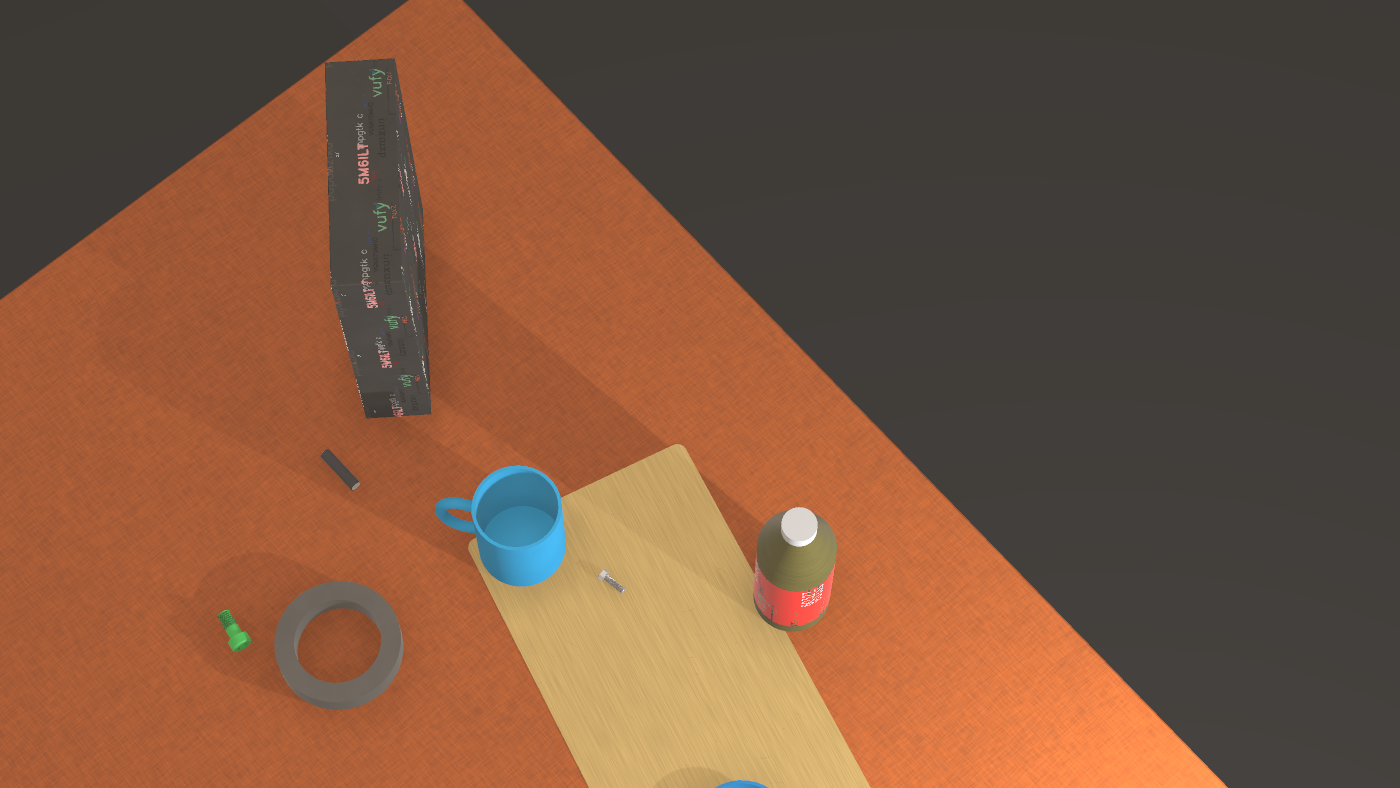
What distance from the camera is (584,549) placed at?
2.535 metres

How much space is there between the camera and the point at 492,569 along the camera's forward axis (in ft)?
8.217

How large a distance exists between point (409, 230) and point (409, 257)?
1.35 inches

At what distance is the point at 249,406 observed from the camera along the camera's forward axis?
2586 millimetres

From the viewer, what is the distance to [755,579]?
2.460 metres

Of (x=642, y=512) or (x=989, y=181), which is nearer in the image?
(x=642, y=512)

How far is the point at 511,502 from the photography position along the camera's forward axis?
2.534 metres

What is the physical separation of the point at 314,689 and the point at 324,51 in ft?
4.694

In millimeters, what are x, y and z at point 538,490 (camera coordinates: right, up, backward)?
(-142, -85, -2499)

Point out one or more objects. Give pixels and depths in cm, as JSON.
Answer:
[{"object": "battery", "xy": [340, 469], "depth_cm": 255.2}, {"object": "bolt", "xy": [234, 632], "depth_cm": 248.7}]

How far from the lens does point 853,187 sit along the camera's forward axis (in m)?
3.624

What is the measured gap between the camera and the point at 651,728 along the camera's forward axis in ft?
8.108

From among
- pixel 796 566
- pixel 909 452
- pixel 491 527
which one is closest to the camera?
pixel 796 566

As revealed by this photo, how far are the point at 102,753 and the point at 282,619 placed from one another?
0.631 feet

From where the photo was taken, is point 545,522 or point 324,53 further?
point 324,53

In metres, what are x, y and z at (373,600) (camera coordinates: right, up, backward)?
(-0.287, -0.181, -2.490)

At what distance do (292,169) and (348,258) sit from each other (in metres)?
0.380

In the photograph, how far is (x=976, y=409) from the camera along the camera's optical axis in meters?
3.506
